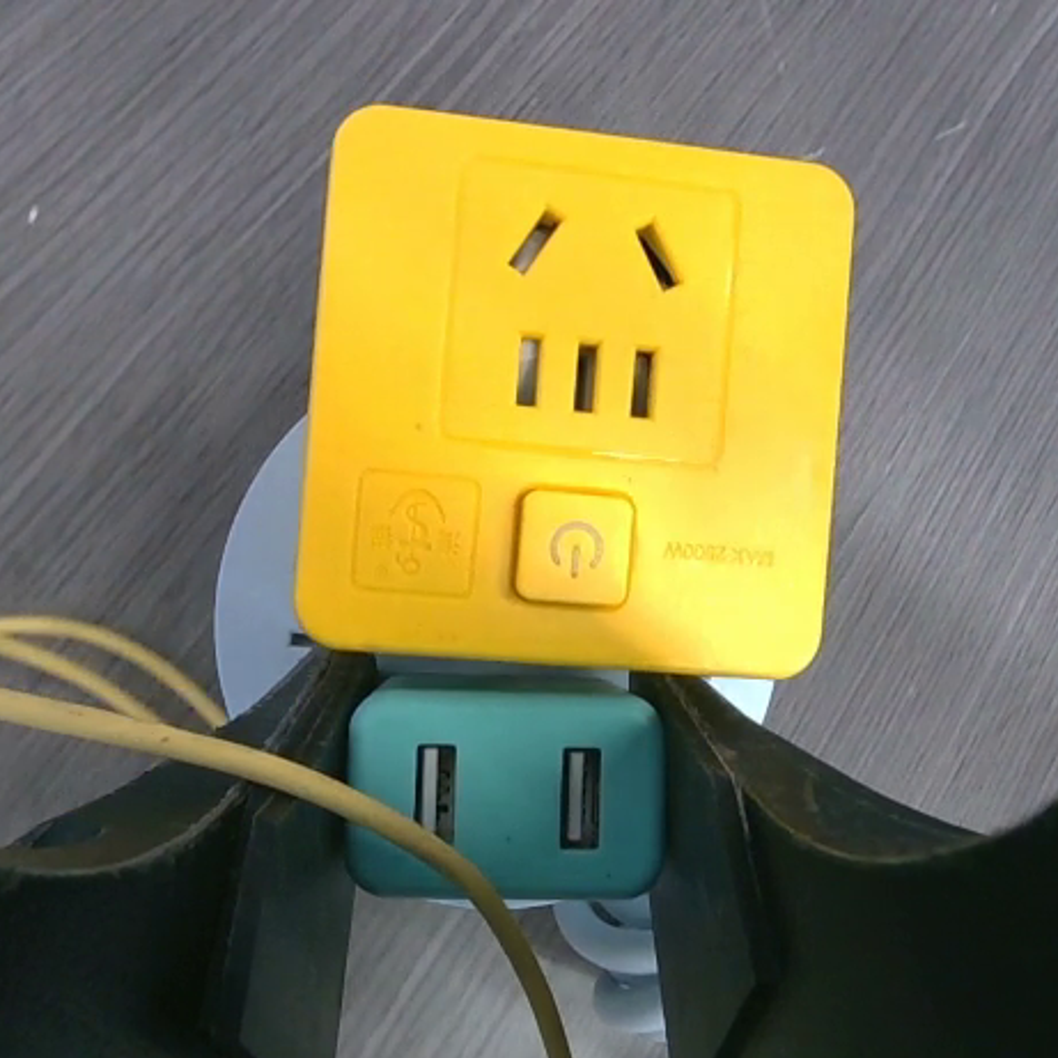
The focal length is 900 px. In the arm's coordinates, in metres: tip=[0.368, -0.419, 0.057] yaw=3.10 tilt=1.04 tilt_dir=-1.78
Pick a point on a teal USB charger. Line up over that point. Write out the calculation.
Teal USB charger: at (535, 774)
Going straight down, the gripper lands at: (500, 666)
Offset right in the image ≈ -0.006 m (measured parallel to the ground, though from here the point appears right of the landing spot)
Offset up in the image ≈ -0.014 m
Image right, in the arm's axes = (cos(yaw), sin(yaw)) = (cos(3.10), sin(3.10)) = (-0.999, 0.042)
Image up, in the arm's axes = (-sin(yaw), cos(yaw)) = (-0.042, -0.999)
Move = offset right · image right + offset up · image up = -0.006 · (-0.999, 0.042) + (-0.014) · (-0.042, -0.999) = (0.007, 0.014) m
Goal = tip + move = (0.368, -0.419) + (0.007, 0.014) = (0.375, -0.405) m
Distance to move = √(0.007² + 0.014²) = 0.016 m
Lined up before moving (within 0.02 m)? 0.016 < 0.02, so yes
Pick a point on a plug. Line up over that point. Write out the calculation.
Plug: at (577, 400)
Going straight down, the gripper lands at: (500, 666)
Offset right in the image ≈ -0.006 m (measured parallel to the ground, though from here the point appears right of the landing spot)
Offset up in the image ≈ 0.028 m
Image right, in the arm's axes = (cos(yaw), sin(yaw)) = (cos(3.10), sin(3.10)) = (-0.999, 0.042)
Image up, in the arm's axes = (-sin(yaw), cos(yaw)) = (-0.042, -0.999)
Move = offset right · image right + offset up · image up = -0.006 · (-0.999, 0.042) + 0.028 · (-0.042, -0.999) = (0.005, -0.028) m
Goal = tip + move = (0.368, -0.419) + (0.005, -0.028) = (0.373, -0.447) m
Distance to move = √(0.005² + (-0.028)²) = 0.028 m
Lined up before moving (within 0.02 m)? 0.028 ≥ 0.02, so no
